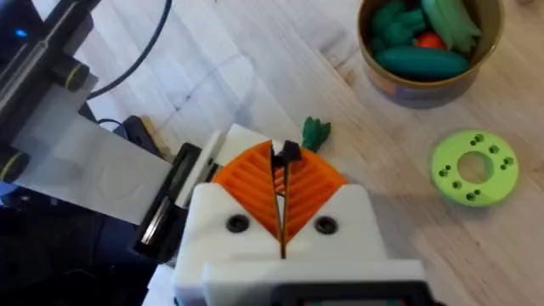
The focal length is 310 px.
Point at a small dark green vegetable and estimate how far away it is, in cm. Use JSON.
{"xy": [316, 130], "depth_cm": 41.9}
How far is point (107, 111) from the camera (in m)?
0.551
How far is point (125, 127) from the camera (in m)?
0.528
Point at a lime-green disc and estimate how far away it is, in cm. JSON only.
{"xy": [473, 167], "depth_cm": 37.5}
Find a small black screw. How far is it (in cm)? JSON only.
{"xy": [286, 153], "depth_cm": 17.9}
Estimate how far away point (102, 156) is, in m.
0.228
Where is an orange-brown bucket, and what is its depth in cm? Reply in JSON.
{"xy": [408, 85], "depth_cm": 32.6}
